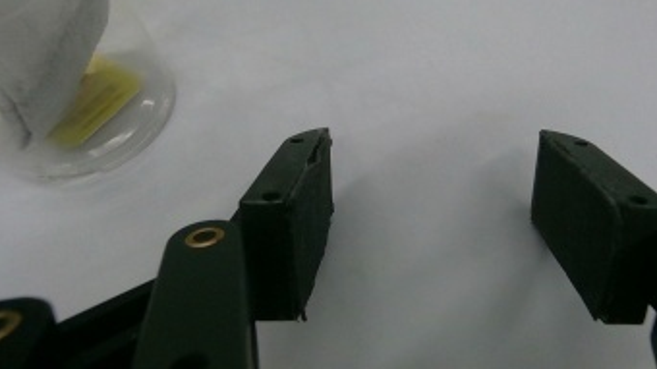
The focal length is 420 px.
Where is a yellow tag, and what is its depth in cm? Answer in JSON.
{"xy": [93, 99], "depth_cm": 12.7}
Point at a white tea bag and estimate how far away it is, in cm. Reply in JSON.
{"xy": [41, 22], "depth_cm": 8.3}
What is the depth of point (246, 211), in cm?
6.6
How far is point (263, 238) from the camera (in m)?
0.067
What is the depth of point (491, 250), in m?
0.107
